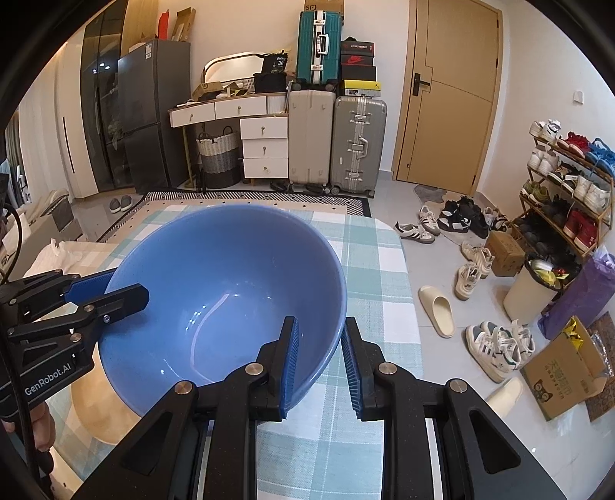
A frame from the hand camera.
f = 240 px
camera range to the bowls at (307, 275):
6.8 inches
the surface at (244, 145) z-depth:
64.0 inches
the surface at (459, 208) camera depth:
62.9 inches
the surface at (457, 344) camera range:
33.3 inches
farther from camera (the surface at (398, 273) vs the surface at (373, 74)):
the surface at (373, 74)
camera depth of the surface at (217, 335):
7.4 inches
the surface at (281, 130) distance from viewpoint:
59.9 inches
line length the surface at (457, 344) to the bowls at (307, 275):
37.8 inches
